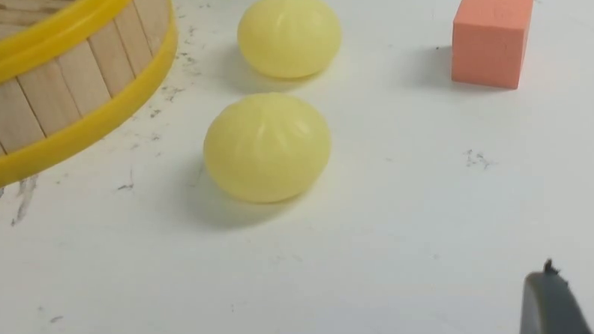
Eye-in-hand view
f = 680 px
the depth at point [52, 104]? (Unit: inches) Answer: 12.7 inches.
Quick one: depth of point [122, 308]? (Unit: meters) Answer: 0.274 meters.
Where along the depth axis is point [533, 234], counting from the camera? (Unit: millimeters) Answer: 277 millimeters.
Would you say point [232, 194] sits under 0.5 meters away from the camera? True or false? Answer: True.
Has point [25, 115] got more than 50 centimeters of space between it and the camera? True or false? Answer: False.
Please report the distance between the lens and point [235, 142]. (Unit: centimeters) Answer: 28.5 centimeters.
